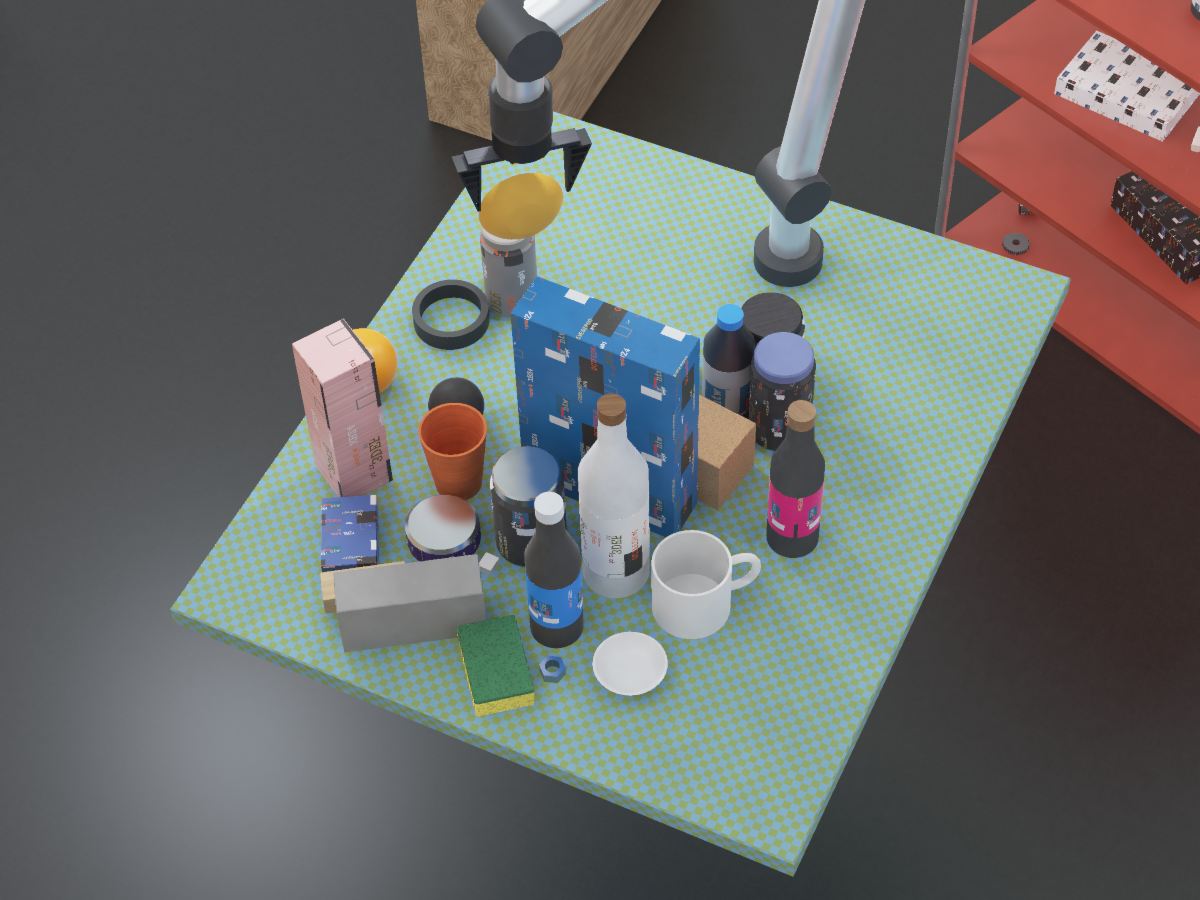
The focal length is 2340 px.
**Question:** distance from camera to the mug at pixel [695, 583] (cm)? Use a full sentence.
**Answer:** The depth at the mug at pixel [695, 583] is 264 centimeters.

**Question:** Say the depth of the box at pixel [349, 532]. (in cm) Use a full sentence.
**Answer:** Looking through the camera, the box at pixel [349, 532] is about 266 centimeters away.

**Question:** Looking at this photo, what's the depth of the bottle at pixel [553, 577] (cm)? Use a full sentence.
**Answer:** Looking through the camera, the bottle at pixel [553, 577] is about 248 centimeters away.

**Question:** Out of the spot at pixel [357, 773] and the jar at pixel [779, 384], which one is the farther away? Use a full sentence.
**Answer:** Depth comparison of the spot at pixel [357, 773] and the jar at pixel [779, 384]: the farther is the spot at pixel [357, 773].

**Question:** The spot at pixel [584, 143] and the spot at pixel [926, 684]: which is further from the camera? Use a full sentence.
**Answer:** Depth comparison of the spot at pixel [584, 143] and the spot at pixel [926, 684]: the farther is the spot at pixel [926, 684].

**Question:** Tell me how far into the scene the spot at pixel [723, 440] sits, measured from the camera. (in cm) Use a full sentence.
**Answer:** The depth of the spot at pixel [723, 440] is 266 centimeters.

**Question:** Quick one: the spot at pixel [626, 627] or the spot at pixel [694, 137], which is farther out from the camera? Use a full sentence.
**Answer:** Checking the spot at pixel [694, 137] against the spot at pixel [626, 627], the farther from the camera turns out to be the spot at pixel [694, 137].

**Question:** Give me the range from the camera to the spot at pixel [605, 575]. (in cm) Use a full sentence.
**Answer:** As far as I can tell, the spot at pixel [605, 575] is 260 centimeters from the camera.

